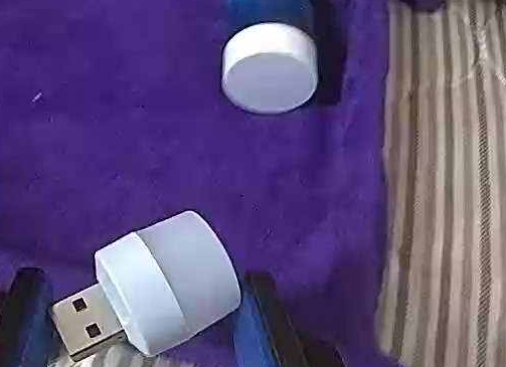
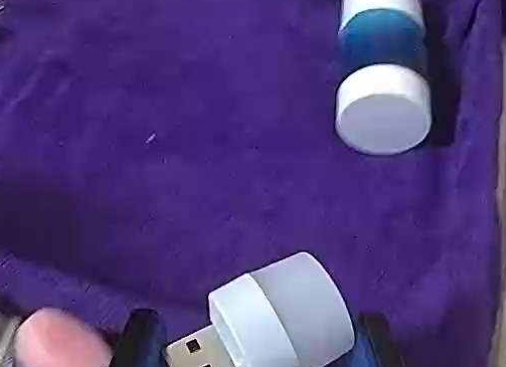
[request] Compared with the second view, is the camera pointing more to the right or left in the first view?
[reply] right
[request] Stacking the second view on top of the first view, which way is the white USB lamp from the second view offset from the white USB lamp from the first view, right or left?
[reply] right
